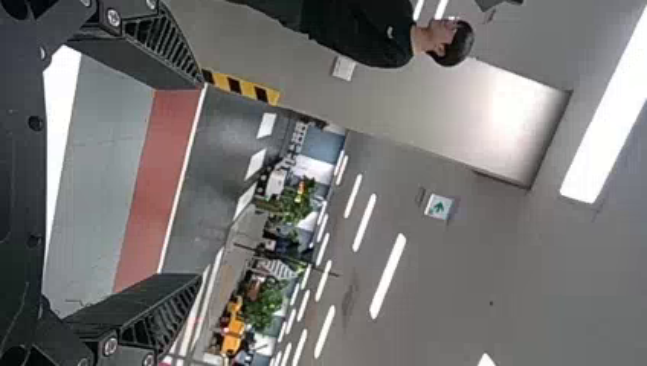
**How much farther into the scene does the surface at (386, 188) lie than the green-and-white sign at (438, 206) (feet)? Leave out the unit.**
9.5

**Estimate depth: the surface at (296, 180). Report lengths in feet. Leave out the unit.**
34.1

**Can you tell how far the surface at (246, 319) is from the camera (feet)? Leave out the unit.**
30.2

